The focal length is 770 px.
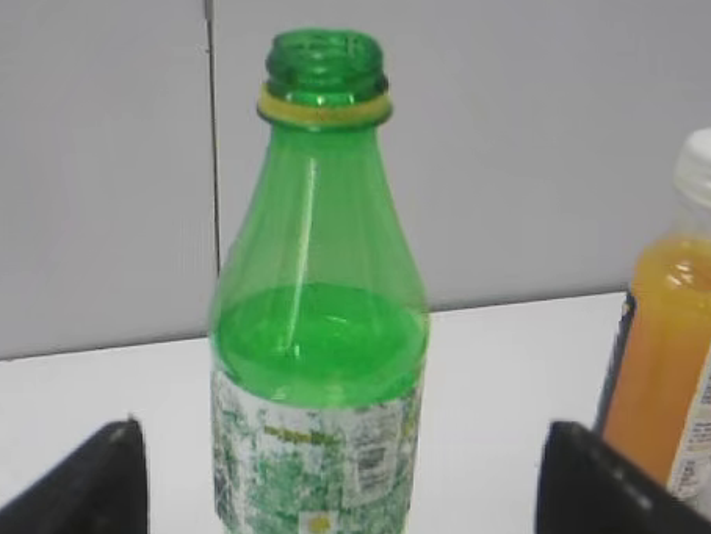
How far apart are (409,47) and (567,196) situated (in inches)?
6.39

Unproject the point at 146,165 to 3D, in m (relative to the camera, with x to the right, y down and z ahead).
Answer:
(-0.122, -0.059, 0.445)

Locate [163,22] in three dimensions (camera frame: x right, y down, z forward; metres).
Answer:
(-0.102, -0.129, 0.406)

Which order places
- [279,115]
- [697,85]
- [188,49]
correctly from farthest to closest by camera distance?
[697,85] → [188,49] → [279,115]

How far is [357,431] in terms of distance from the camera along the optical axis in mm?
201

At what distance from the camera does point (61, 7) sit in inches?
15.32

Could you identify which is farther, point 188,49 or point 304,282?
point 188,49

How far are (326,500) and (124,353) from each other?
0.27 metres

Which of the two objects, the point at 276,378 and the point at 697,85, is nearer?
the point at 276,378

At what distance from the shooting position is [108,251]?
0.47 metres

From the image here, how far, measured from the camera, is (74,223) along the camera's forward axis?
0.45 meters

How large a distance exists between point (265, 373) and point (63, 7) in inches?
11.03

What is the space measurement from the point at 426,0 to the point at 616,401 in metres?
0.24

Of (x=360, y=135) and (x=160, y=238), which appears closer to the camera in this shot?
(x=360, y=135)

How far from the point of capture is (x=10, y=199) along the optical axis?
43.3 cm

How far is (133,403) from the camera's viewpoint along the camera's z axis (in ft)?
1.35

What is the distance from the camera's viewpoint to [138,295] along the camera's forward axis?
486mm

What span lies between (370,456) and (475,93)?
317mm

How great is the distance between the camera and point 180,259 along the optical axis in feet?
1.58

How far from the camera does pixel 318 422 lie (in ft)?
0.65

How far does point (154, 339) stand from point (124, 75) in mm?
175

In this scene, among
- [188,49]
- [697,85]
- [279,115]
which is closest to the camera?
[279,115]

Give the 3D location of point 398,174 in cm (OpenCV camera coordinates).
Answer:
(2.7, -5.9, 49.2)
